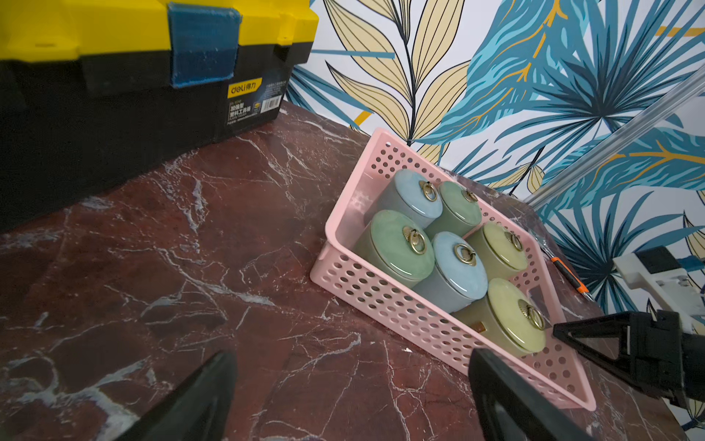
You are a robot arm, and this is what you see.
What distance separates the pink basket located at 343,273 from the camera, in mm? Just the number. 248
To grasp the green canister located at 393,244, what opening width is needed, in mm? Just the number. 82
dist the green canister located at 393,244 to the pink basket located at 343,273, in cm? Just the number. 5.8
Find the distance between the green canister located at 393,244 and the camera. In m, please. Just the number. 0.255
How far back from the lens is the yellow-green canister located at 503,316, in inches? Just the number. 10.5
